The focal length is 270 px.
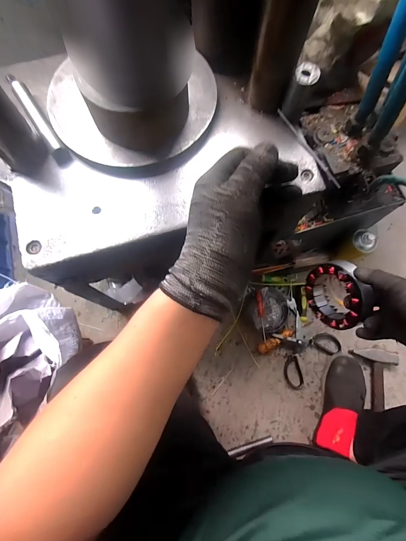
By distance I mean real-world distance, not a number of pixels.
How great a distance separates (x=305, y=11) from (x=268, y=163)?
267 mm

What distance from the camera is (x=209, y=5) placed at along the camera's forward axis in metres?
0.411

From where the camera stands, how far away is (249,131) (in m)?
0.442

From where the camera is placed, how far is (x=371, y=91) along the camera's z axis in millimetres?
465

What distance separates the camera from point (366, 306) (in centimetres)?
42.5

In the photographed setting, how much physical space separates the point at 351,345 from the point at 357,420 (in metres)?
0.217

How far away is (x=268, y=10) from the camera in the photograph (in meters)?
0.337

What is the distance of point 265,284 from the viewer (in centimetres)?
79.1

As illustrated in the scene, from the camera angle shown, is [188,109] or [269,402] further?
[269,402]

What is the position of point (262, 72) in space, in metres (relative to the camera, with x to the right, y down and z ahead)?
(0.087, -0.288, 0.400)

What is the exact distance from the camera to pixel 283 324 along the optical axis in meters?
0.767

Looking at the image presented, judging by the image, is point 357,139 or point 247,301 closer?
point 357,139

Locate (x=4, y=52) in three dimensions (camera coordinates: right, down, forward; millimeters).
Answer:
(-560, -616, 778)

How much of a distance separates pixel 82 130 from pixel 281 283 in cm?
61.0

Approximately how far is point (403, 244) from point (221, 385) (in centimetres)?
72.0

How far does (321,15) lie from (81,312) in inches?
34.77

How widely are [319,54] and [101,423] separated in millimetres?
688

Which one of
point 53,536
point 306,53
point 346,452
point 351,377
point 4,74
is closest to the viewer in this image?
point 53,536

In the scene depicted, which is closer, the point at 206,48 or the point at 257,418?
the point at 206,48

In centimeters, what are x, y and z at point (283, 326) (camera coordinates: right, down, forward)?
(23.4, 16.3, 79.6)

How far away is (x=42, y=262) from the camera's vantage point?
1.267ft

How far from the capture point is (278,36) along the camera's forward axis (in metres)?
0.357

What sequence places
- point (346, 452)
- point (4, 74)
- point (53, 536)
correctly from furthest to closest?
1. point (346, 452)
2. point (4, 74)
3. point (53, 536)
